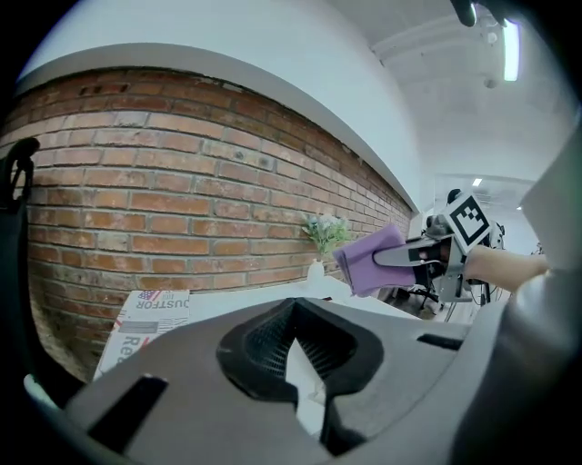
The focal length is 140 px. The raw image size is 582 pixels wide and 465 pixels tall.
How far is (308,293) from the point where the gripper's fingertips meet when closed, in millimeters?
429

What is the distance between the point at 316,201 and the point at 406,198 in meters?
1.35

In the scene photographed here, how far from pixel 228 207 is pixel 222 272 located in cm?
21.2

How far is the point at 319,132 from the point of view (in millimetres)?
548

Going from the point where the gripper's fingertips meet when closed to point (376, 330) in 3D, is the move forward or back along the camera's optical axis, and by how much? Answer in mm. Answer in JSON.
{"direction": "back", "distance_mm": 54}

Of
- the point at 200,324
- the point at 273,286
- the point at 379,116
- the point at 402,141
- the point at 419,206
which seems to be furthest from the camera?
the point at 419,206

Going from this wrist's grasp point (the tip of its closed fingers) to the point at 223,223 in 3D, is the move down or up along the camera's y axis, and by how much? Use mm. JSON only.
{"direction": "up", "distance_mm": 78}

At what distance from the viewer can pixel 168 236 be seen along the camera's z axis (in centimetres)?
30.8

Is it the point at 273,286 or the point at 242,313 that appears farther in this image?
the point at 273,286

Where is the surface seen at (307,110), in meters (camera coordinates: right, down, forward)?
(0.058, -0.450, 0.407)

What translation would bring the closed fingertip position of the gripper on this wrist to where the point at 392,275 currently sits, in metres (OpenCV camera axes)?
(0.168, 0.024, 0.094)

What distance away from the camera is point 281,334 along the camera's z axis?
0.273 feet

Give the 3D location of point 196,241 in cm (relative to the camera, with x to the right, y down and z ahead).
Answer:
(-27.9, 2.7, 35.6)

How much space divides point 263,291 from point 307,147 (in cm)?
60.3

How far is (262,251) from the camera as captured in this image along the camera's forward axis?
1.584ft

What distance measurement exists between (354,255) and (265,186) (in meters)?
0.36

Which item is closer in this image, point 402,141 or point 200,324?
point 200,324

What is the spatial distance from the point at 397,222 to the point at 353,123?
139.7 cm

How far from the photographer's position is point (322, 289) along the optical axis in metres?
0.54

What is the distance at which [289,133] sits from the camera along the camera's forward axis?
1.541 feet

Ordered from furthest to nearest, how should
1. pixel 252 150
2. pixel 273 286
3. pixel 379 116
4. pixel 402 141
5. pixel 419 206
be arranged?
pixel 419 206, pixel 402 141, pixel 379 116, pixel 273 286, pixel 252 150

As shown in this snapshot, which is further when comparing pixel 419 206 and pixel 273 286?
pixel 419 206

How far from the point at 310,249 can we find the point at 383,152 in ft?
2.34

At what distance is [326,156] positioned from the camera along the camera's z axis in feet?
1.96

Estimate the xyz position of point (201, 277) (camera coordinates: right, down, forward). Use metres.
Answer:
(-0.284, 0.143, 0.373)

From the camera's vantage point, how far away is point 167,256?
311mm

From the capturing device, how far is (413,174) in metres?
1.12
